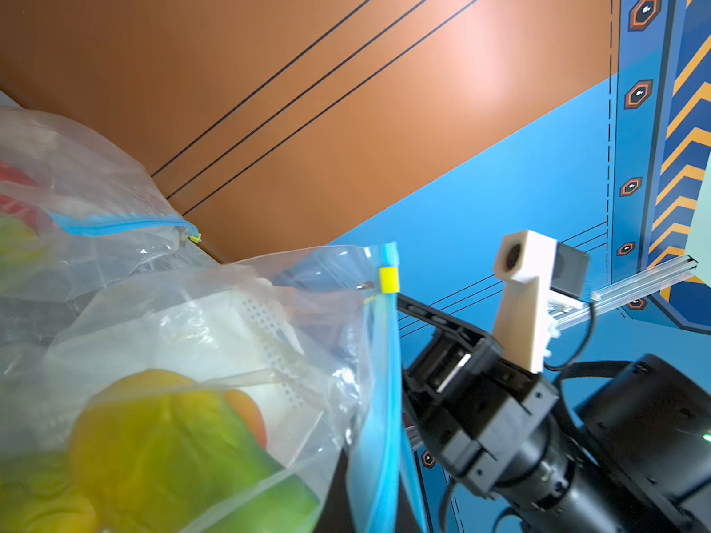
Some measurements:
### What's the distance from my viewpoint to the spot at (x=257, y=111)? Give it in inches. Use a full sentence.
The spot at (x=257, y=111) has a depth from the camera of 18.1 inches.

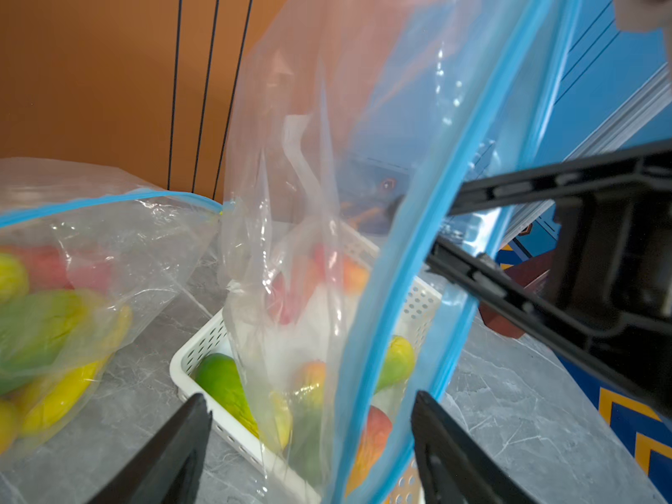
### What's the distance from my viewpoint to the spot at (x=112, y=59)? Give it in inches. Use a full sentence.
The spot at (x=112, y=59) has a depth from the camera of 12.2 inches.

